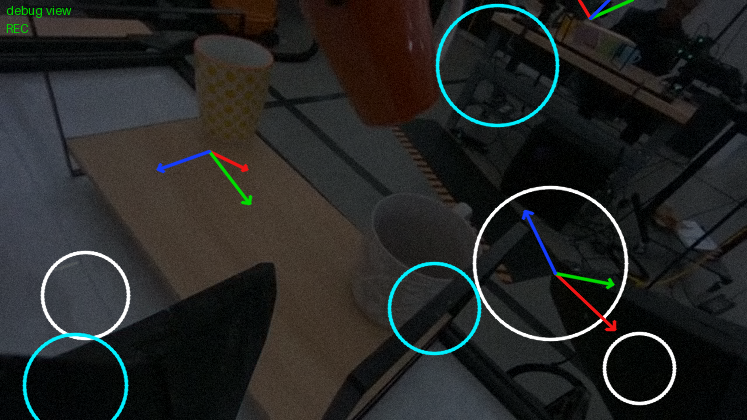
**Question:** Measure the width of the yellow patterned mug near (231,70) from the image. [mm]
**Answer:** 77

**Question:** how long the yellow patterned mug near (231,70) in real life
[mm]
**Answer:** 122

